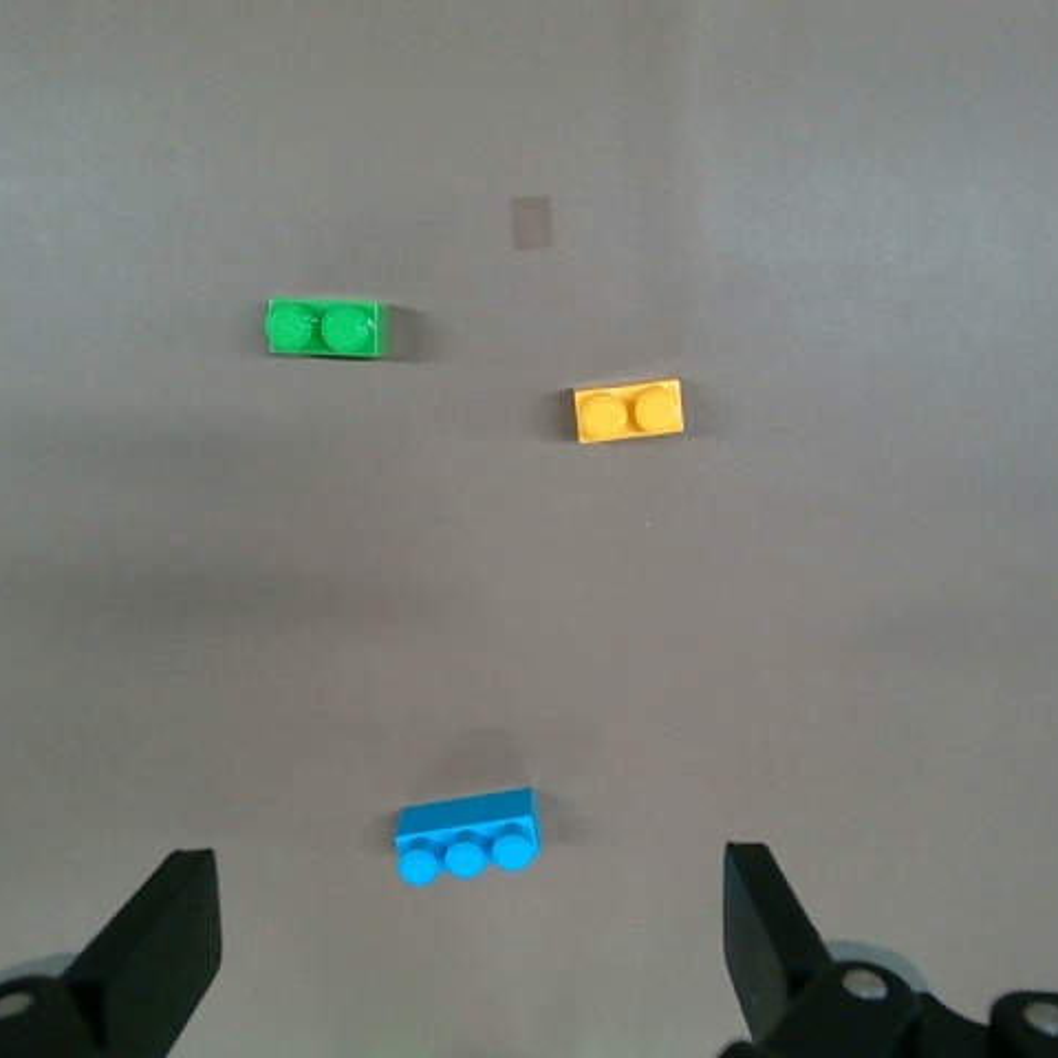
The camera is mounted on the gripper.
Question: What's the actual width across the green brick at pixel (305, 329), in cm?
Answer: 3.1cm

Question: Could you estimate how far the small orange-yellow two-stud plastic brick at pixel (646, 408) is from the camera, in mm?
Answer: 495mm

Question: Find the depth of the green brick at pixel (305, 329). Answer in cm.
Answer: 47.8cm

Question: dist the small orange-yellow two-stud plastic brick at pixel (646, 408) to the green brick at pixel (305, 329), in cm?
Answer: 19.9cm

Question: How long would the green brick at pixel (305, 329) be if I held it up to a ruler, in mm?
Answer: 67mm

